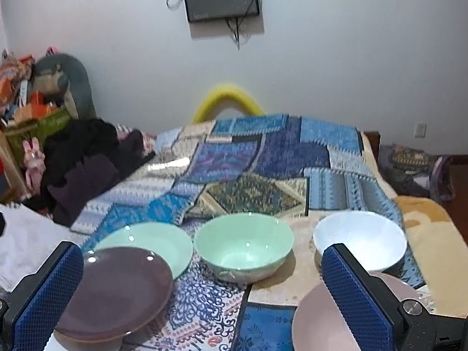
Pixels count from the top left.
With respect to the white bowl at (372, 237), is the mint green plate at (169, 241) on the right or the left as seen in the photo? left
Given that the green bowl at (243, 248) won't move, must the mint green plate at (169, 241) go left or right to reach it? right
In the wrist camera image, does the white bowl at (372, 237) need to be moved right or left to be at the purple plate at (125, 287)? left
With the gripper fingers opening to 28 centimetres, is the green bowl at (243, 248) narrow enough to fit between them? yes
